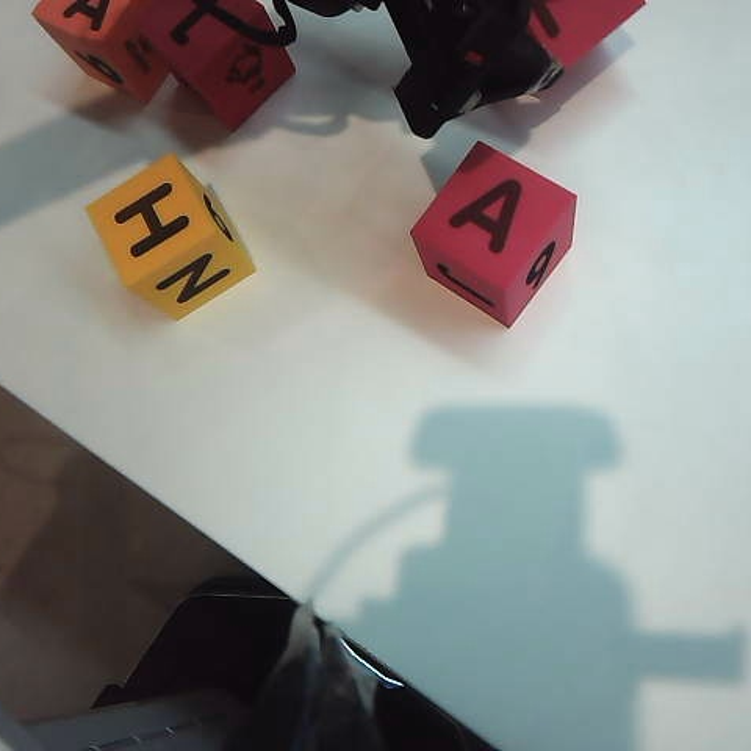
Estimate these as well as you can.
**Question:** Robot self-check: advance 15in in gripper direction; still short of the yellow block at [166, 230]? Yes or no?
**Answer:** no

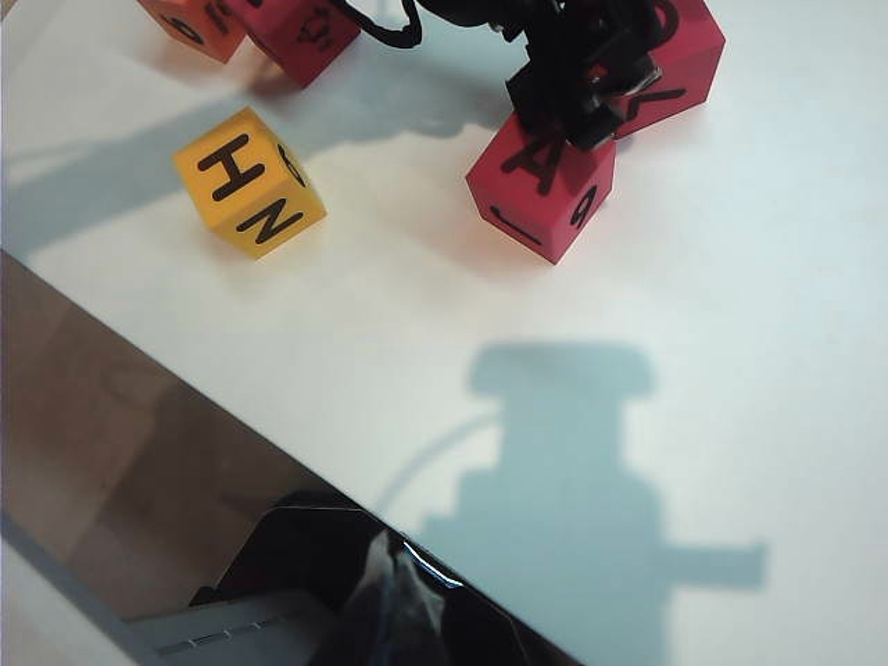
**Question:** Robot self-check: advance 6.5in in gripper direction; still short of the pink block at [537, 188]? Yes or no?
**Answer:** yes

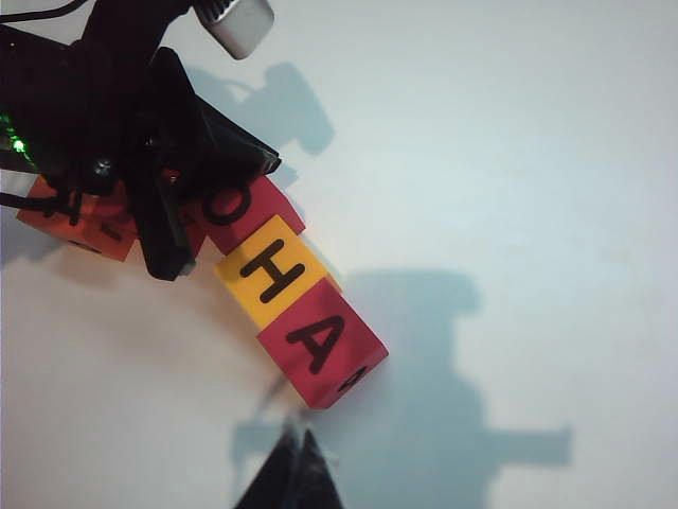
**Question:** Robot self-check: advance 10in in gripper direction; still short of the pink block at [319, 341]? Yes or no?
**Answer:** no

